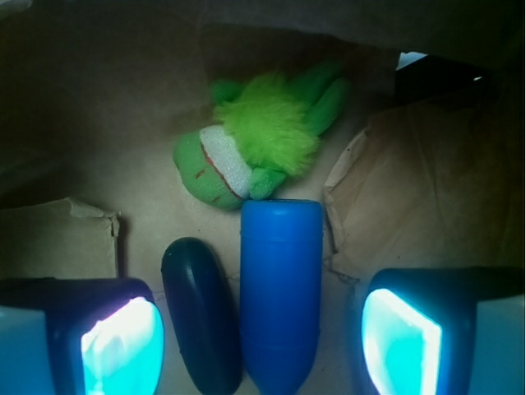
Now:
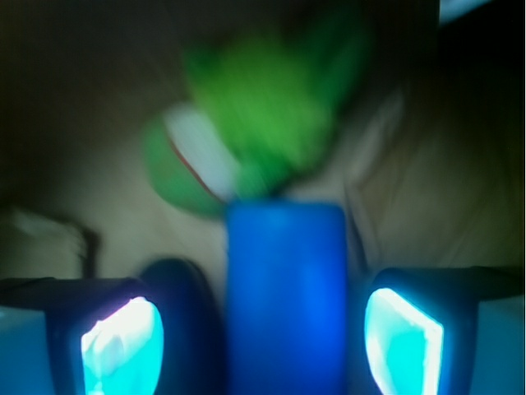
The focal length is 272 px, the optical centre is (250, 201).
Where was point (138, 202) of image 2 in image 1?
[162, 194]
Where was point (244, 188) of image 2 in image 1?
[253, 189]
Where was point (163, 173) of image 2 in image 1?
[195, 176]
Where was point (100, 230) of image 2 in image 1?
[131, 215]
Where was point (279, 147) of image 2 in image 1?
[279, 162]
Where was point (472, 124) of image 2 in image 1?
[413, 148]
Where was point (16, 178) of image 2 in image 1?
[52, 171]
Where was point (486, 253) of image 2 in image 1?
[419, 239]
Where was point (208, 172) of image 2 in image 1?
[229, 177]
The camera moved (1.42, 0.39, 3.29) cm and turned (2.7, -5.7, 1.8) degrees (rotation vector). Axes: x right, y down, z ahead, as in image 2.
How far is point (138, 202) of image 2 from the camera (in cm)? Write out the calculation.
Same point in image 1: (162, 194)
Lens distortion: small
With the camera's turn undone = (162, 194) rotated by (-2.7, 5.7, -1.8) degrees = (191, 209)
Parallax in x = 191 - 138 = 53 px
Pixels from centre = 191 - 250 = -59 px
Depth = (focal length * move right - pixels from centre * move ahead) / parallax = (272 * 1.42 - (-59) * 3.29) / 53 = (386.24 - (-194.11)) / 53 = 580.35 / 53 = 11.0 cm
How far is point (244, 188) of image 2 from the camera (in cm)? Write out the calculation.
Same point in image 1: (253, 189)
Lens distortion: small
With the camera's turn undone = (253, 189) rotated by (-2.7, 5.7, -1.8) degrees = (280, 201)
Parallax in x = 280 - 244 = 36 px
Pixels from centre = 280 - 250 = 30 px
Depth = (focal length * move right - pixels from centre * move ahead) / parallax = (272 * 1.42 - 30 * 3.29) / 36 = (386.24 - 98.7) / 36 = 287.54 / 36 = 8.0 cm
